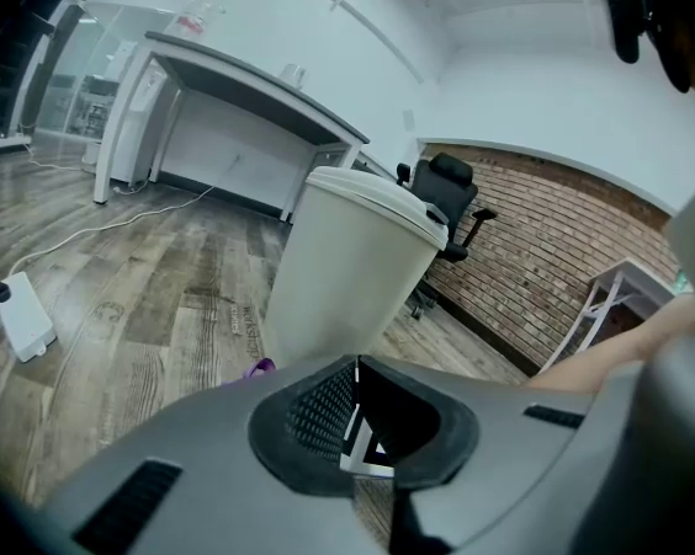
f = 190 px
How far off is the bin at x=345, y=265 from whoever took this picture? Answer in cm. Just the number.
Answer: 24.5
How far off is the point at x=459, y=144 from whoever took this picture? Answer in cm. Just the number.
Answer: 135.4
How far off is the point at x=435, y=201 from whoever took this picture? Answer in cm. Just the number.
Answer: 122.8
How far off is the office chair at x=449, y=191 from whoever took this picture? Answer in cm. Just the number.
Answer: 121.1
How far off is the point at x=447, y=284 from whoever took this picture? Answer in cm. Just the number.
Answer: 139.7
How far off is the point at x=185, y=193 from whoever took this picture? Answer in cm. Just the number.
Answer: 101.6
